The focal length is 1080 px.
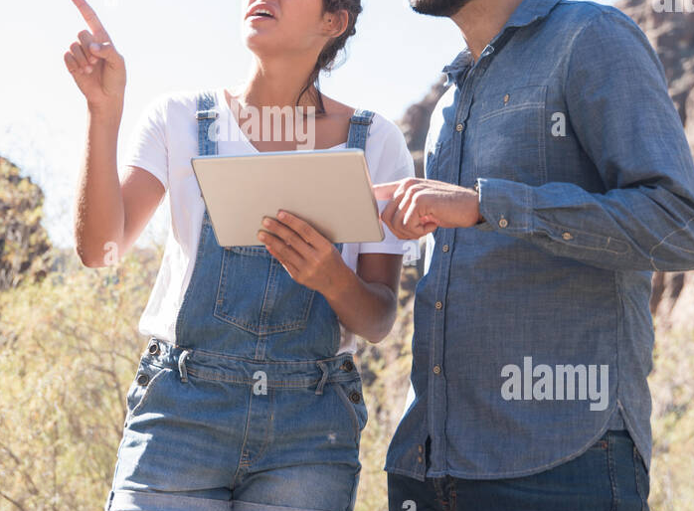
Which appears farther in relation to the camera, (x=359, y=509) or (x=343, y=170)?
(x=359, y=509)

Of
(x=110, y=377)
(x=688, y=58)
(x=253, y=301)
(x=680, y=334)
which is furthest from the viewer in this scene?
(x=688, y=58)

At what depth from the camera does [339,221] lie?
7.35 ft

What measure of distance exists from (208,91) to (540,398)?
1.13 m

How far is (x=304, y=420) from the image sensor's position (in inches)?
91.9

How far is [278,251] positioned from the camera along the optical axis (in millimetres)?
2277

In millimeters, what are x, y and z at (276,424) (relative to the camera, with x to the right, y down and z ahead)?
(-149, 354, 2317)

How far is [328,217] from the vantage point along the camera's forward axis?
2233 millimetres

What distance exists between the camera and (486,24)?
98.9 inches

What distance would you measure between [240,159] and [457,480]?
0.78m

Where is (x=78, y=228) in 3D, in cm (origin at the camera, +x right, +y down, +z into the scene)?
(-62, -6, 247)

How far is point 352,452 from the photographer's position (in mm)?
2392

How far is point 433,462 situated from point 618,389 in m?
0.41

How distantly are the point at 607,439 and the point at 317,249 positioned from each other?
0.67m

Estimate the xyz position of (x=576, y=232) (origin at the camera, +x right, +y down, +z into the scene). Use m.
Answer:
(0.42, -0.04, 2.04)

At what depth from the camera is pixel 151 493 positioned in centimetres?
224

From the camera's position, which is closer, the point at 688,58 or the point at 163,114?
the point at 163,114

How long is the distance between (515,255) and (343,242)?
36 centimetres

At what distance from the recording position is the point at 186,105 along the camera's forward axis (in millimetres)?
2644

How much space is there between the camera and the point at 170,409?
2.31 m

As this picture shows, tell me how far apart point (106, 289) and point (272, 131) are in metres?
5.65

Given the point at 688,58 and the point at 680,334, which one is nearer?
the point at 680,334

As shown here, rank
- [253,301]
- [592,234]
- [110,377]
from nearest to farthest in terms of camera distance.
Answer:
1. [592,234]
2. [253,301]
3. [110,377]
